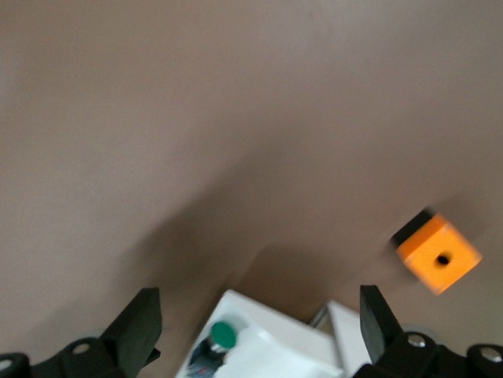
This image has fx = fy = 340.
Question: how wide would u say the button near x=223, y=336 is
[inches] Answer in JSON.
Answer: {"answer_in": 1.5}

Question: How far back from the lens is the button near x=223, y=336 in inches? Answer in JSON.
Answer: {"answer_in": 18.4}

